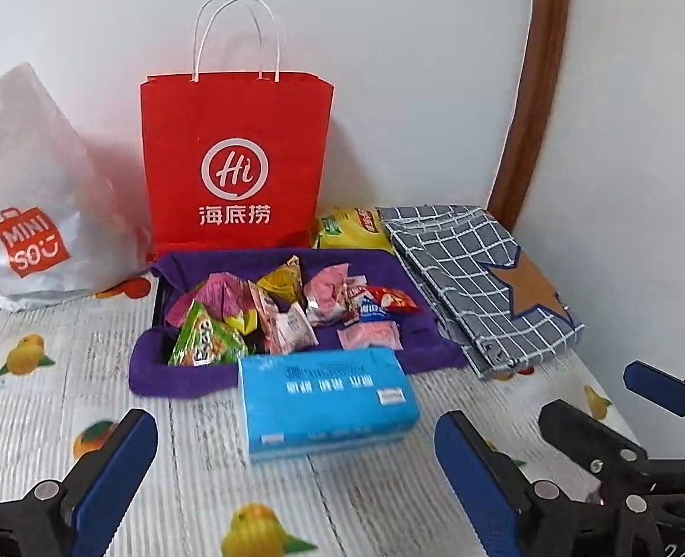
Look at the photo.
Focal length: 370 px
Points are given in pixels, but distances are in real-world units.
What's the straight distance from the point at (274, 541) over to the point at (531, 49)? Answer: Around 89.0 centimetres
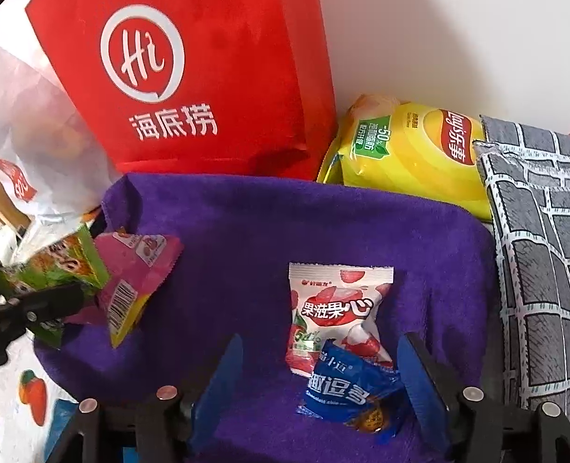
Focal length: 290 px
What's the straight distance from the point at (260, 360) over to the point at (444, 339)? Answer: Around 11.3 centimetres
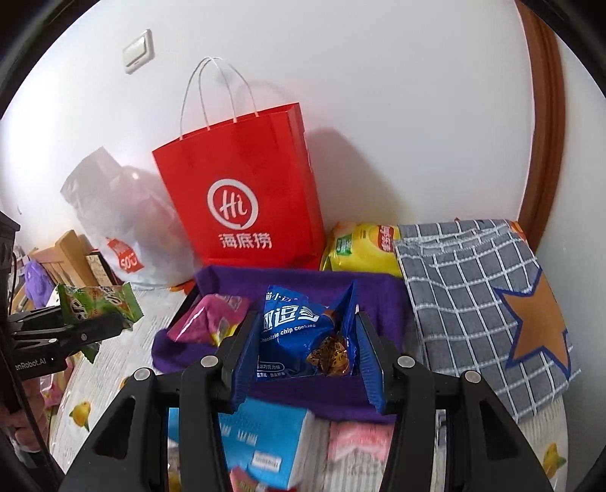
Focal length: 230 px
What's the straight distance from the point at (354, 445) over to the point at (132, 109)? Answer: Around 69.0 centimetres
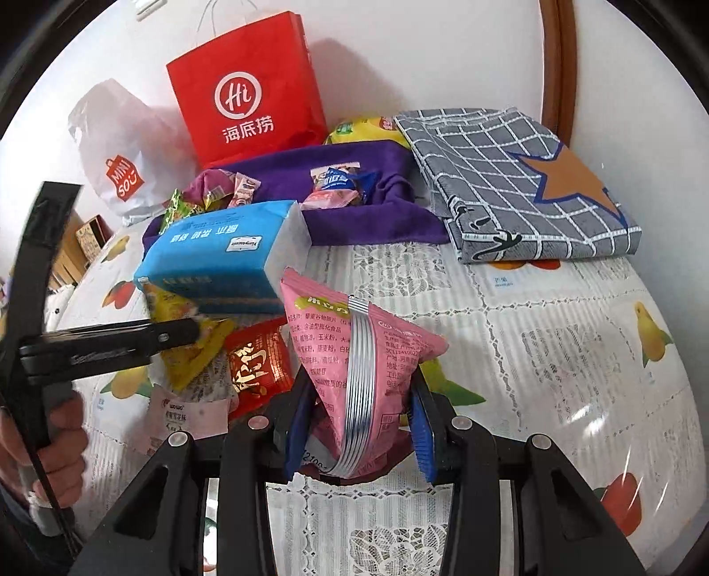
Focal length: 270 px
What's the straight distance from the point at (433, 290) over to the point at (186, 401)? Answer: Around 21.0 centimetres
